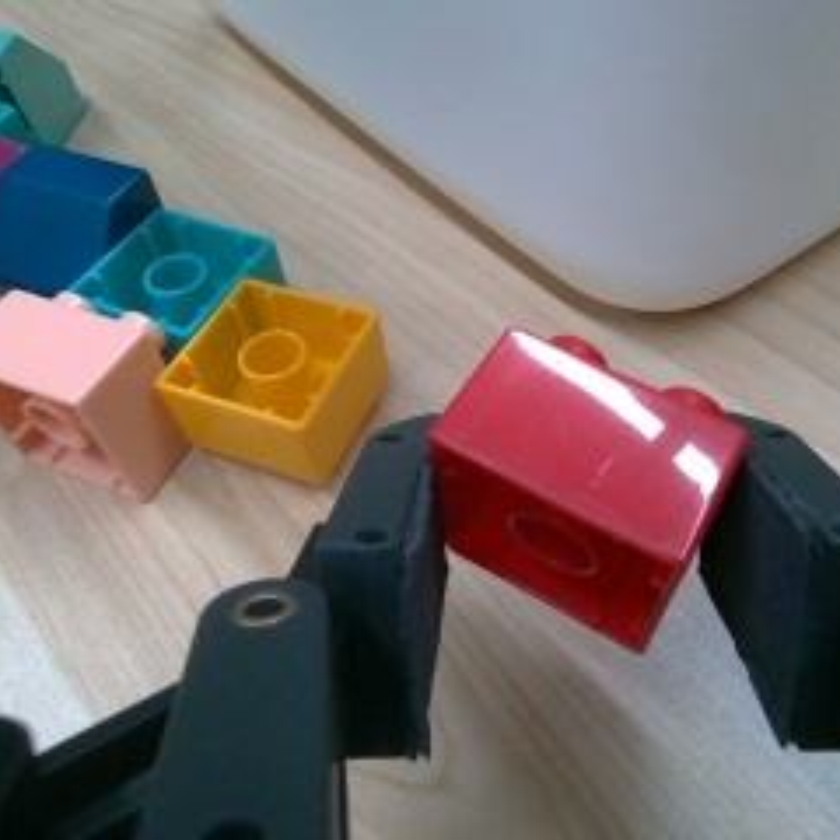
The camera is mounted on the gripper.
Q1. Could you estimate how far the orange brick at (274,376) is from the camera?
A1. Roughly 14.2 centimeters from the viewpoint.

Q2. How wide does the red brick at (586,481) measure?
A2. Just about 3.1 centimeters.

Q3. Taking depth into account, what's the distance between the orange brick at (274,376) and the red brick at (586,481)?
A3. About 8.2 centimeters, straight-line.

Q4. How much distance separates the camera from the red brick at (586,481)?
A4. Maybe 8.1 centimeters.

